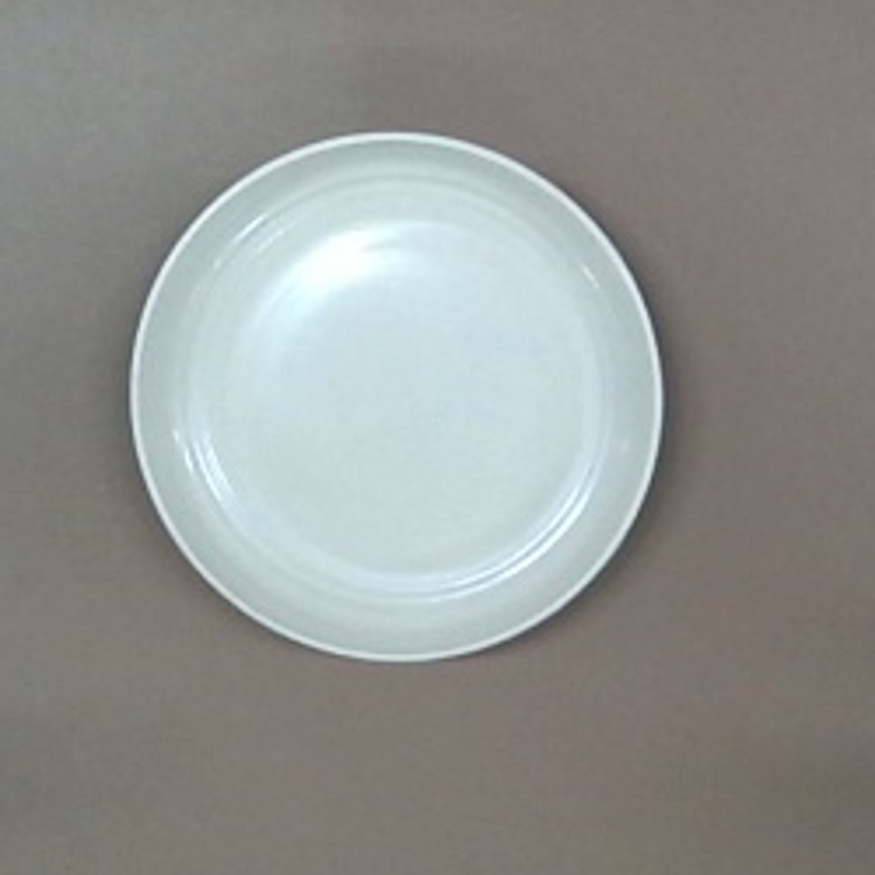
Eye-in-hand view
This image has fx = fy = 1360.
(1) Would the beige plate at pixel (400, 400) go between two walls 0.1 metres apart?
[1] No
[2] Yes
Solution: 1
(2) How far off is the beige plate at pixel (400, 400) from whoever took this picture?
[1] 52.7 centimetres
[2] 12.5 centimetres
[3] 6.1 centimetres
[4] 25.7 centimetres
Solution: 1
